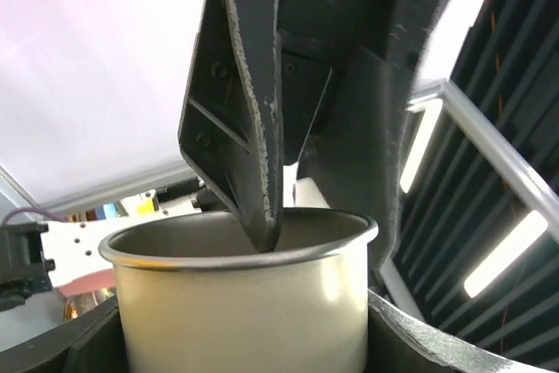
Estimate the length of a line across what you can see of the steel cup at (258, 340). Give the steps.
Actual size ≈ 6.4 cm
Endpoints: (123, 328), (366, 350)
Size in the image = √((366 − 123)² + (350 − 328)²) = 244 px
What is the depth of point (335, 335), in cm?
9.0
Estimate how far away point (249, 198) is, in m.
0.142
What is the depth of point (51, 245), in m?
0.442
